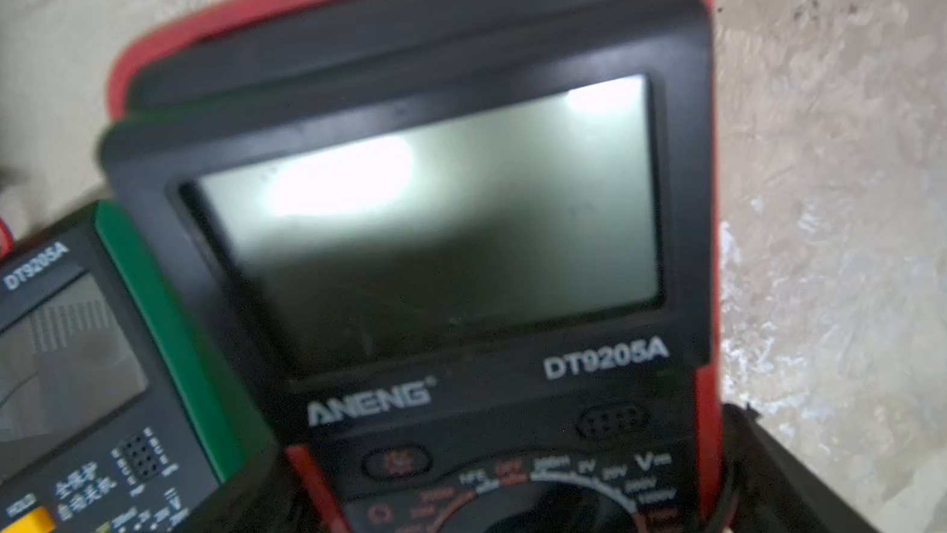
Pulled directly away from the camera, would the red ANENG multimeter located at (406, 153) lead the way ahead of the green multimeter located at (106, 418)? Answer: no
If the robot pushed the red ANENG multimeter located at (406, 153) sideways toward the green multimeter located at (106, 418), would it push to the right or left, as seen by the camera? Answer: left
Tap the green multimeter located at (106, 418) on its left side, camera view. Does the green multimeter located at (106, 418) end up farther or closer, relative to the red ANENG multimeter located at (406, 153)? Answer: closer
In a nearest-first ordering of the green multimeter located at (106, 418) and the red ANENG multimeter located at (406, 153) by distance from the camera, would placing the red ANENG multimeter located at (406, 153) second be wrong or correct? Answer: wrong
